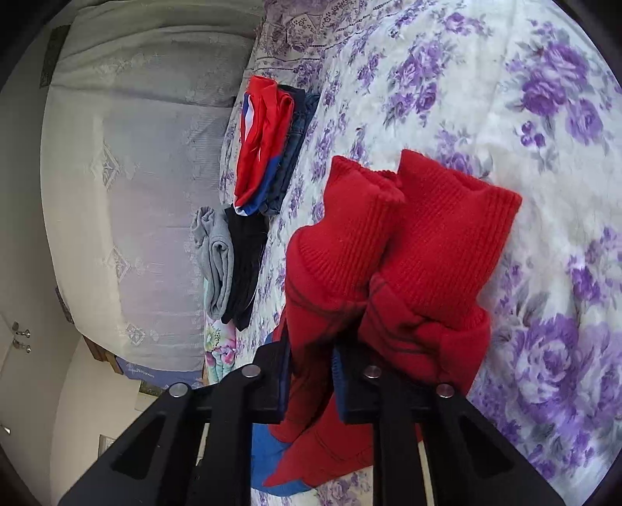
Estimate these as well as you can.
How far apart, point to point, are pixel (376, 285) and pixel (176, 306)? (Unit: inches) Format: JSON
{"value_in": 47}
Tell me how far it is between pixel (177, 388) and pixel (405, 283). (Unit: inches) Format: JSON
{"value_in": 3}
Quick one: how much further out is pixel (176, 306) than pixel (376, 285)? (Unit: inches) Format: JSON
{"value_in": 37}
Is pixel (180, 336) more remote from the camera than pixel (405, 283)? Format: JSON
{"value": true}
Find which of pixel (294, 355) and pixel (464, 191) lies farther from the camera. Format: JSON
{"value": "pixel (294, 355)"}
